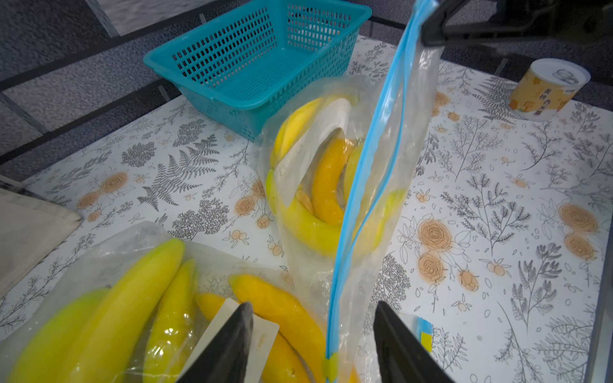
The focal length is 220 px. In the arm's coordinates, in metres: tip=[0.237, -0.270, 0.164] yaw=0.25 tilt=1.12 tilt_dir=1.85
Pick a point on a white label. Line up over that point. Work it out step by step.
White label: pixel (265, 327)
Where the gripper would land: (318, 338)
Error right in the picture: about -0.042 m
Error up in the picture: about 0.005 m
Picture right, in the arm's axes = (cos(yaw), sin(yaw)) = (cos(0.25), sin(0.25)) = (0.969, 0.247)
Picture up, in the arm's axes = (-sin(yaw), cos(yaw)) = (-0.247, 0.969)
Move = error right * picture right + error up * picture up = -0.042 * (0.969, 0.247) + 0.005 * (-0.247, 0.969) = (-0.042, -0.006) m
Target = tip + move = (0.237, -0.270) + (-0.042, -0.006) = (0.195, -0.276) m
Length of the move = sqrt((-0.042)^2 + (-0.006)^2) = 0.042 m
Lined up before the move (within 0.02 m)? 0.042 >= 0.02, so no
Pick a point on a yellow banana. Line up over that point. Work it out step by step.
Yellow banana: pixel (99, 354)
Where the gripper would land: (318, 338)
Error right in the picture: about -0.148 m
Error up in the picture: about -0.012 m
Picture right, in the arm's axes = (cos(yaw), sin(yaw)) = (cos(0.25), sin(0.25)) = (0.969, 0.247)
Picture up, in the arm's axes = (-sin(yaw), cos(yaw)) = (-0.247, 0.969)
Move = error right * picture right + error up * picture up = -0.148 * (0.969, 0.247) + (-0.012) * (-0.247, 0.969) = (-0.140, -0.048) m
Target = tip + move = (0.237, -0.270) + (-0.140, -0.048) = (0.097, -0.318) m
Length of the move = sqrt((-0.140)^2 + (-0.048)^2) = 0.148 m
Lined up before the move (within 0.02 m)? 0.148 >= 0.02, so no
